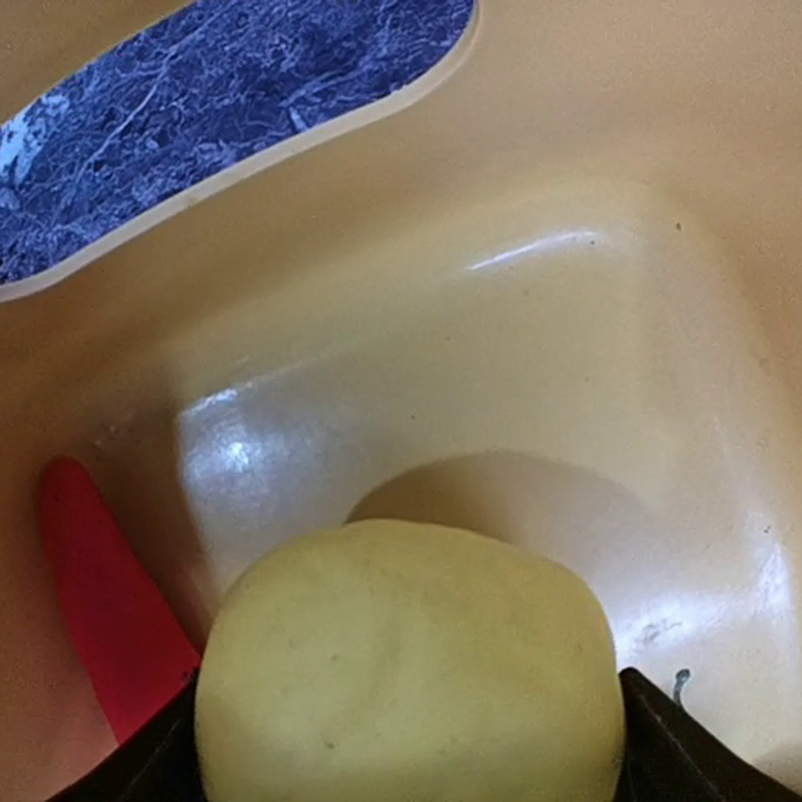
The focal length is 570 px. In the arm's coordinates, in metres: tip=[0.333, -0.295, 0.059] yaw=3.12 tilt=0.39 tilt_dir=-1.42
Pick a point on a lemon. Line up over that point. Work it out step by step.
Lemon: at (410, 667)
Going straight down, the gripper lands at: (427, 624)
Gap right in the image ≈ 0.002 m
Gap up in the image ≈ 0.021 m, after correcting for the viewing angle (in raw pixels, the point is below the landing spot)
Image right, in the arm's axes = (cos(yaw), sin(yaw)) = (cos(3.12), sin(3.12)) = (-1.000, 0.022)
Image up, in the arm's axes = (-sin(yaw), cos(yaw)) = (-0.022, -1.000)
Move = gap right × image right + gap up × image up = 0.002 × (-1.000, 0.022) + 0.021 × (-0.022, -1.000) = (-0.002, -0.021) m
New position = tip + move = (0.333, -0.295) + (-0.002, -0.021) = (0.331, -0.316) m
Distance to move = √((-0.002)² + (-0.021)²) = 0.021 m
Lined up before moving (within 0.02 m)? 0.021 ≥ 0.02, so no
